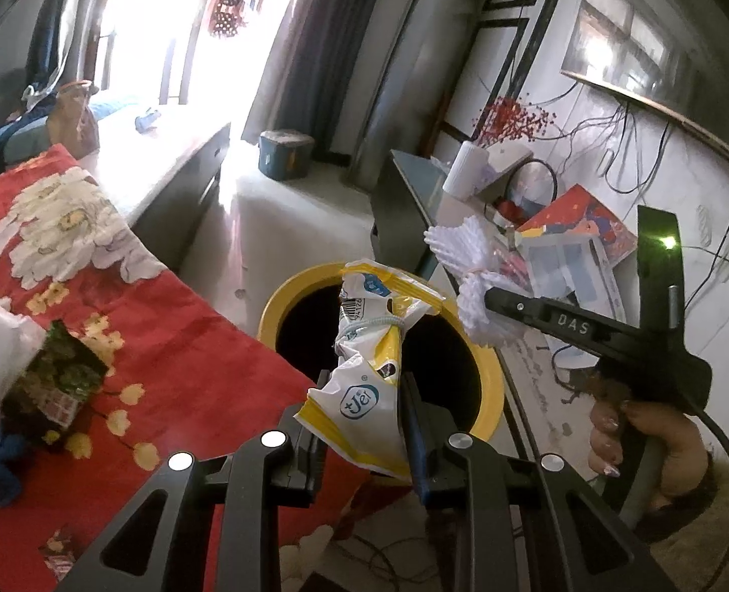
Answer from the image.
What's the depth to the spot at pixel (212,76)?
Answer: Around 71.6 in.
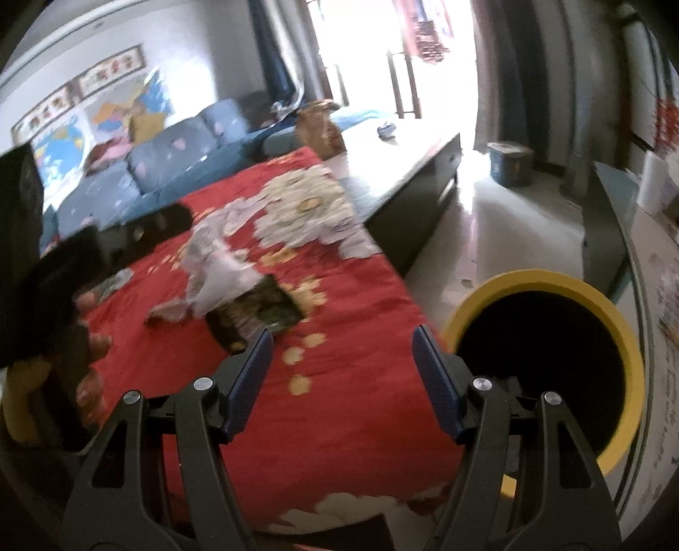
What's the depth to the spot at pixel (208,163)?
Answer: Around 74.3 in.
